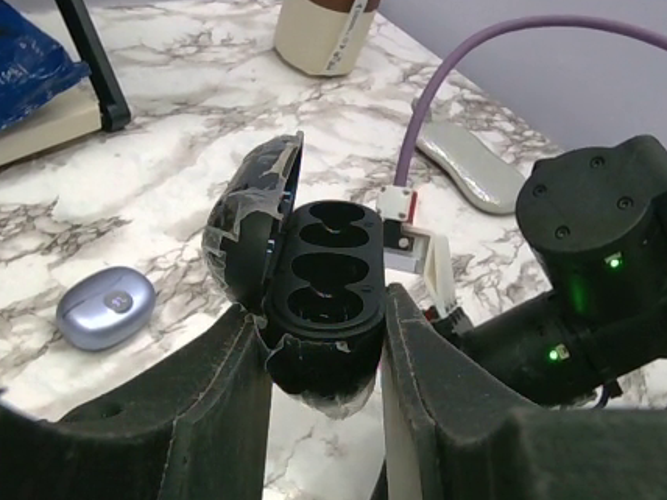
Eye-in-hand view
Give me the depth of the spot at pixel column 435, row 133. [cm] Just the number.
68.4
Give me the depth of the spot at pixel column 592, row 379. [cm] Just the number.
30.2
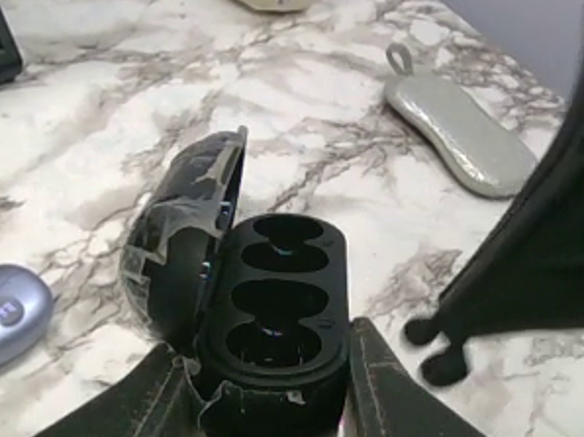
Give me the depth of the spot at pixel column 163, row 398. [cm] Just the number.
9.8
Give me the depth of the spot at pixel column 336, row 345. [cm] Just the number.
12.0
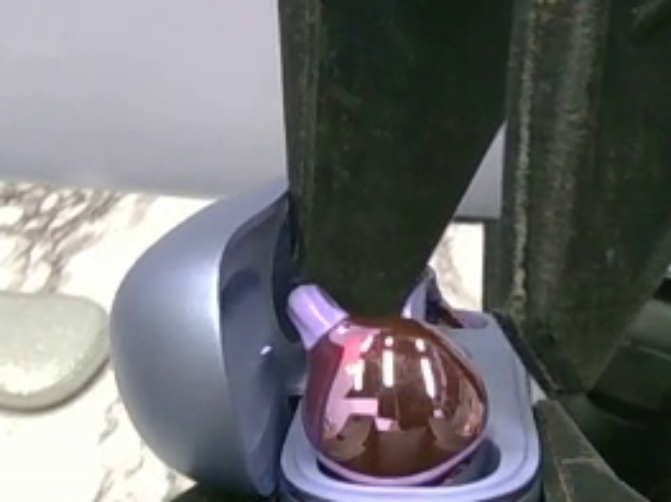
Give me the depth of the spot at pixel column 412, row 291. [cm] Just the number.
12.6
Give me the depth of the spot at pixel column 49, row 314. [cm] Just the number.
62.2
